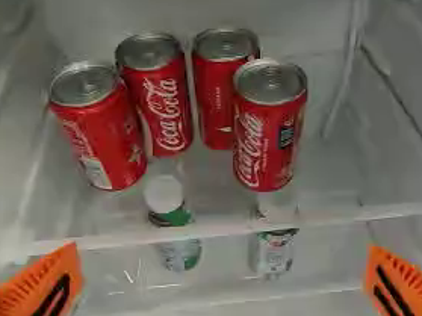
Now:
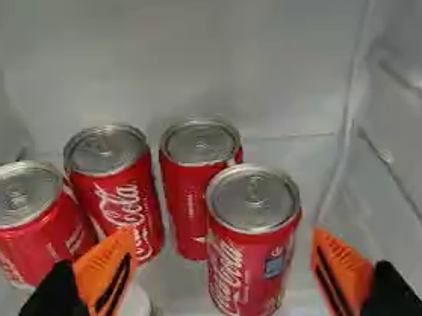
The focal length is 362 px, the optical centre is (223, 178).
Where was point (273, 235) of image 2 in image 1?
[286, 105]
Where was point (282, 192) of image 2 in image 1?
[292, 77]
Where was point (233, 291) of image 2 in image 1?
[254, 160]
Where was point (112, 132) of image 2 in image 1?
[152, 39]
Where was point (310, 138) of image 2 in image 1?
[317, 56]
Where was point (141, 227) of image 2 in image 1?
[177, 119]
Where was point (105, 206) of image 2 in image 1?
[150, 97]
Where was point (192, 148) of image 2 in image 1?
[219, 49]
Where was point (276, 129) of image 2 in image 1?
[285, 48]
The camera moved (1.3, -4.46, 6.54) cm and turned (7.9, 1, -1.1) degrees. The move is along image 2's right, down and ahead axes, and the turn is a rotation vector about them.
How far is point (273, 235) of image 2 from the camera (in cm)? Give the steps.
Same point in image 1: (286, 105)
Lens distortion: small
Corrected for the turn = (286, 105) rotated by (-7.9, -1, 1.1) degrees = (279, 157)
Shift in y = 157 − 235 = -78 px
Pixels from centre = 157 − 178 = -21 px
Depth = (focal length × move down − pixels from centre × move ahead) ÷ shift = (362 × (-4.46) − (-21) × 6.54) ÷ (-78) = (-1614.52 − (-137.34)) ÷ (-78) = -1477.18 ÷ (-78) = 18.9 cm
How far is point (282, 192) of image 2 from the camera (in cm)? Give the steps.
Same point in image 1: (292, 77)
Lens distortion: small
Corrected for the turn = (292, 77) rotated by (-7.9, -1, 1.1) degrees = (285, 131)
Shift in y = 131 − 192 = -61 px
Pixels from centre = 131 − 178 = -47 px
Depth = (focal length × move down − pixels from centre × move ahead) ÷ shift = (362 × (-4.46) − (-47) × 6.54) ÷ (-61) = (-1614.52 − (-307.38)) ÷ (-61) = -1307.14 ÷ (-61) = 21.4 cm
